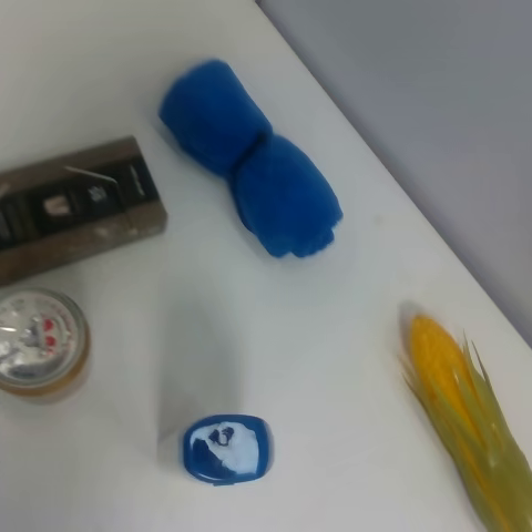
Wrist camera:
1. Am I, at my fingertips, closer than 700 mm to the blue cloth at 285,200?
yes
2. What forward distance along the tool axis separates the fingertips from the can at 31,335? Answer in millimetres. A rough figure will do. Leave out the unit.
250
3. Would a move to the left bring the gripper in line with the can at 31,335?
yes
